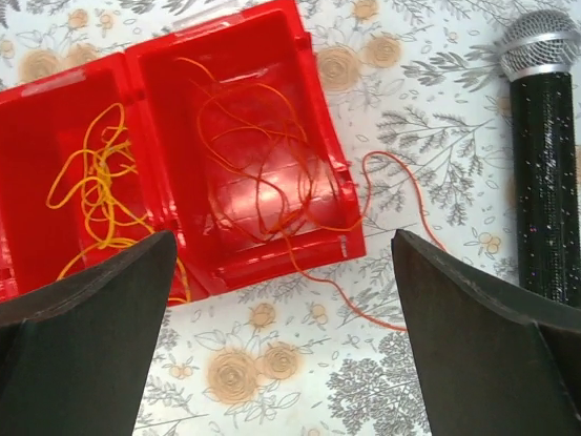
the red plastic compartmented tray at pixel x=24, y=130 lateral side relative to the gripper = Left
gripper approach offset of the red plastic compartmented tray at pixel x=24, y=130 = 15.4 cm
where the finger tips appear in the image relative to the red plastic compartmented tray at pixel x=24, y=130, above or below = Below
